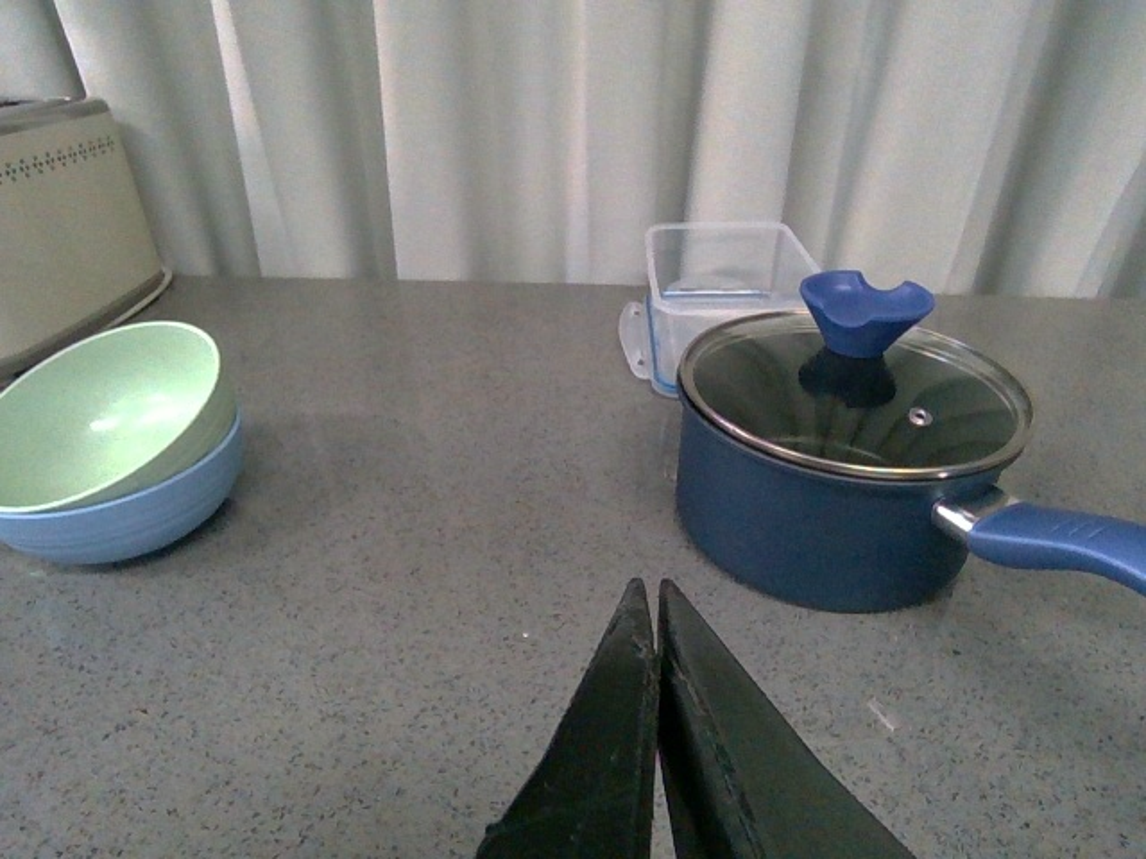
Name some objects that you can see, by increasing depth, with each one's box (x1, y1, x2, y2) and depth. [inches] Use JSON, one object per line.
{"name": "blue pot with lid", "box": [677, 270, 1146, 612], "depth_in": 11.8}
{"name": "light blue bowl", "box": [0, 415, 242, 566], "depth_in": 13.9}
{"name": "light green bowl", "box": [0, 322, 236, 514], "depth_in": 16.7}
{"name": "beige container", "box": [0, 98, 170, 385], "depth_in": 23.9}
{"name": "white curtain", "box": [0, 0, 1146, 297], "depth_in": 25.3}
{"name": "clear plastic container", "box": [618, 222, 820, 397], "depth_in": 28.4}

